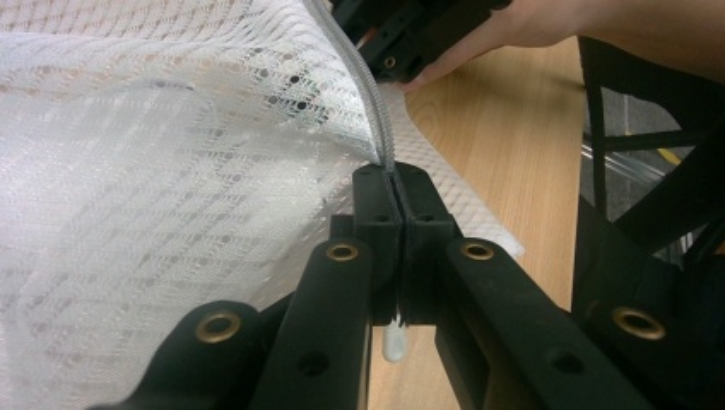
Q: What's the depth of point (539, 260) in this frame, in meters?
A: approximately 0.223 meters
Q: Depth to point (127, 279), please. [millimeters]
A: approximately 161 millimeters
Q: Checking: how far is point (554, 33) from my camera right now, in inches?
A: approximately 8.3 inches
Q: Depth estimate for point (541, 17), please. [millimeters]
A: approximately 195 millimeters
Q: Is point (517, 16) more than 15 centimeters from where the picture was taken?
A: yes
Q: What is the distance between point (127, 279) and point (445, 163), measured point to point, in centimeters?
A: approximately 18.0 centimeters
